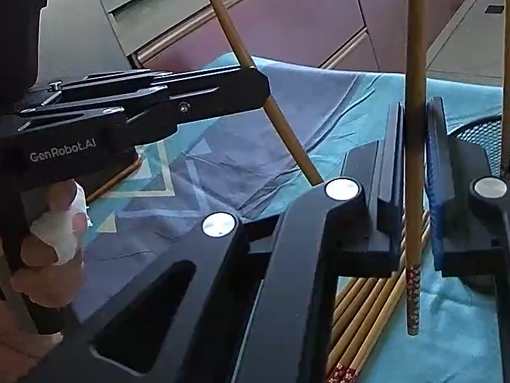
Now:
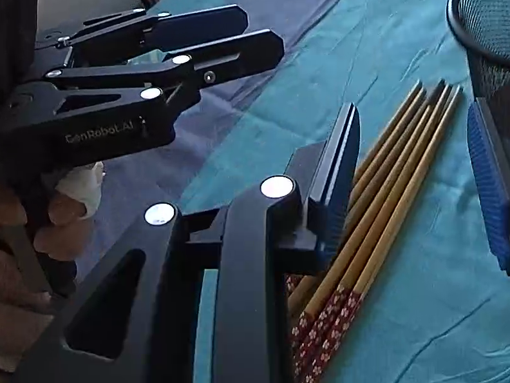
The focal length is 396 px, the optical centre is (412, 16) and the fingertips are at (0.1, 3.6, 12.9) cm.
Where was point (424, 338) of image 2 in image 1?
out of view
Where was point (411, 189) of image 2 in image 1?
[392, 299]
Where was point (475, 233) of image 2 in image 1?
[445, 328]
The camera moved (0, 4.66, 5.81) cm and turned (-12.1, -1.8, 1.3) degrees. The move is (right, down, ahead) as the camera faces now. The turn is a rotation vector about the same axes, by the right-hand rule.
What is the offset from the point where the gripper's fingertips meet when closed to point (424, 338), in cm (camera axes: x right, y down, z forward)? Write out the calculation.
Match in image 1: out of view, so can't triangulate
Depth by eye ≈ 13.8 cm
Right of the camera ≈ 0.6 cm
Down from the camera ≈ 14.8 cm
Offset = (right, down, depth) - fingertips = (0.6, 14.8, 13.8) - (0.1, 3.6, 12.9) = (0.5, 11.2, 0.9) cm
Is that point where the fingertips would close? no
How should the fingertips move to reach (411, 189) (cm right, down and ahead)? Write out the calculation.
Match in image 1: (392, 299)
Lens distortion: too large to triangulate
Depth by eye ≈ 20.4 cm
Right of the camera ≈ -0.1 cm
Down from the camera ≈ 9.6 cm
Offset = (right, down, depth) - fingertips = (-0.1, 9.6, 20.4) - (0.1, 3.6, 12.9) = (-0.2, 6.0, 7.5) cm
Is that point where the fingertips would close? no
